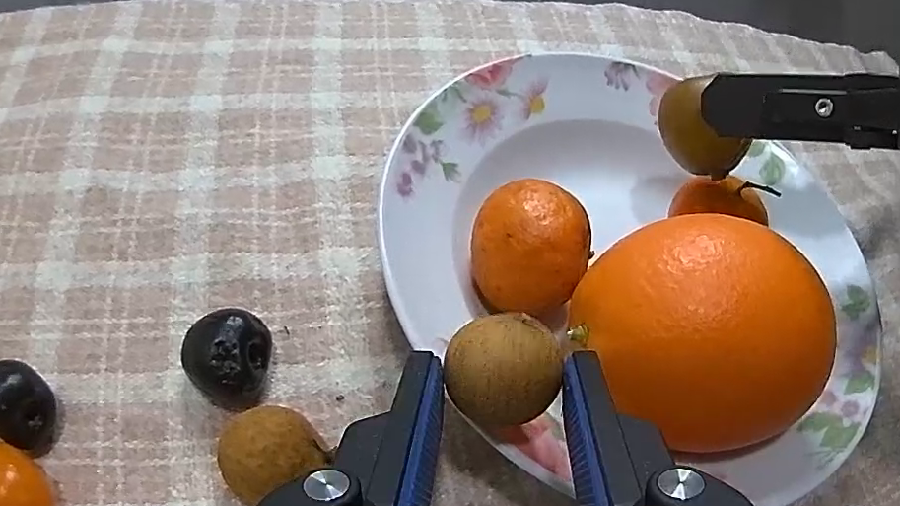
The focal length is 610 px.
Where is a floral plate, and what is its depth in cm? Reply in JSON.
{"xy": [572, 121], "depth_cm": 22.9}
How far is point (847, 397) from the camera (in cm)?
16.8
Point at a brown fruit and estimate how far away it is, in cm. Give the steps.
Location: (501, 361)
Endpoints: (444, 370), (561, 370)
Size in pixels = 561 − 444 = 117 px
Physical size ≈ 2.3 cm
Depth = focal length × physical size / size in pixels = 610 × 2.3 / 117 = 12.0 cm
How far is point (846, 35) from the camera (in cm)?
63.3
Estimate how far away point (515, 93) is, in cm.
21.8
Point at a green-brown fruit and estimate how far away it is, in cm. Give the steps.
Location: (692, 143)
Endpoints: (672, 85), (727, 174)
Size in pixels = √((727 − 672)² + (174 − 85)²) = 105 px
Physical size ≈ 3.3 cm
Depth = focal length × physical size / size in pixels = 610 × 3.3 / 105 = 19.2 cm
